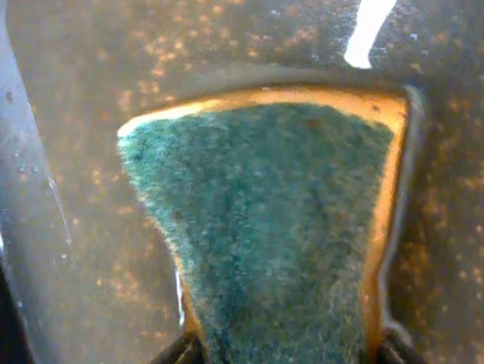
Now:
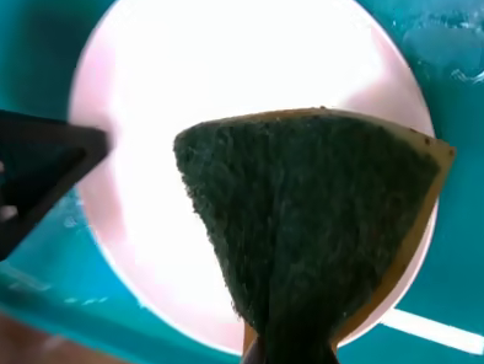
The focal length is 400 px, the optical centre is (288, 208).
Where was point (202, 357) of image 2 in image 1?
out of view
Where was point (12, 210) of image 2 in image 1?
out of view
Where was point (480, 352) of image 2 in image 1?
out of view
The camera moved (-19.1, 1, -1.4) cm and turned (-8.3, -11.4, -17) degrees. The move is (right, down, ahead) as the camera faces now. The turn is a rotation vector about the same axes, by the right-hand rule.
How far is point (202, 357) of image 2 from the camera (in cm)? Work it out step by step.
In image 1: out of view, so can't triangulate
Estimated depth ≈ 25.1 cm
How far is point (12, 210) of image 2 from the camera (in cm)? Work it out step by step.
In image 1: out of view, so can't triangulate
Estimated depth ≈ 17.5 cm
